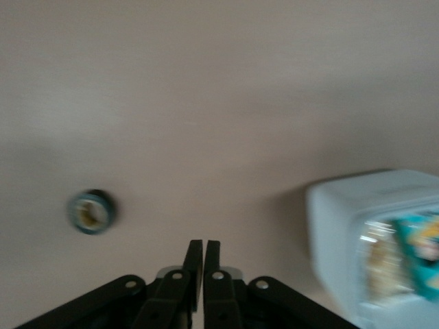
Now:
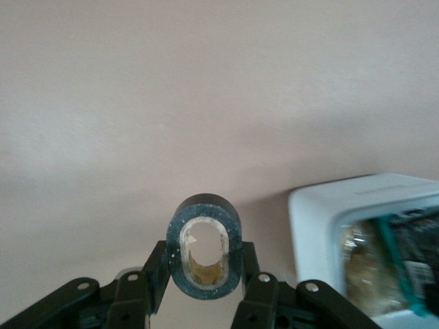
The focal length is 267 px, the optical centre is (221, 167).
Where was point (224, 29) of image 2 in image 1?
[248, 26]
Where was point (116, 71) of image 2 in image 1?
[141, 70]
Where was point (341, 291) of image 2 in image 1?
[363, 283]
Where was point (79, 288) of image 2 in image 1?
on the gripper
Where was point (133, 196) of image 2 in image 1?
[160, 192]
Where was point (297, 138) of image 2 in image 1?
[317, 134]
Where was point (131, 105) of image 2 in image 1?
[156, 104]
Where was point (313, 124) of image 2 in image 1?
[333, 120]
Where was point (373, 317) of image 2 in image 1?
[387, 302]
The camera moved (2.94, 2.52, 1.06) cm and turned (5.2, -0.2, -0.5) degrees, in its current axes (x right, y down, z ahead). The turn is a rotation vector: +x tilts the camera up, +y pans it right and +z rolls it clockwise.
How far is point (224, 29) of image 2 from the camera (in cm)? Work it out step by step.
Match in image 1: (248, 26)
Lens distortion: small
With the camera's turn undone = (248, 26) rotated by (-5.2, 0.2, 0.5) degrees = (249, 56)
Shift in y = 56 - 29 = 27 px
Pixels from centre = 56 - 167 = -111 px
Depth = (focal length * move down - pixels from centre * move ahead) / shift = (267 * 2.52 - (-111) * 1.06) / 27 = (672.84 - (-117.66)) / 27 = 790.5 / 27 = 29.3 cm
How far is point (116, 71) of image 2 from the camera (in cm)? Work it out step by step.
Match in image 1: (141, 70)
Lens distortion: small
With the camera's turn undone = (141, 70) rotated by (-5.2, 0.2, 0.5) degrees = (145, 96)
Shift in x = 145 - 116 = 29 px
Pixels from centre = 145 - 221 = -76 px
Depth = (focal length * move right - pixels from centre * move ahead) / shift = (267 * 2.94 - (-76) * 1.06) / 29 = (784.98 - (-80.56)) / 29 = 865.54 / 29 = 29.8 cm
